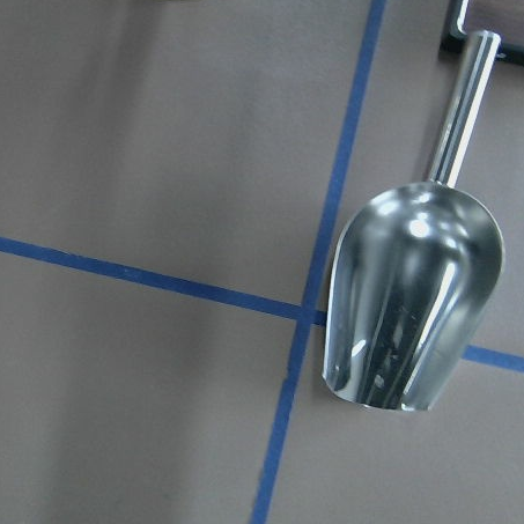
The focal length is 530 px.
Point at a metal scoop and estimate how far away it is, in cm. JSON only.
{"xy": [414, 297], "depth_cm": 33.0}
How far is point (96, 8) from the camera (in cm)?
39.1
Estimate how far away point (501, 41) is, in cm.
36.6
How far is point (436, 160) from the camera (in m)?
0.323
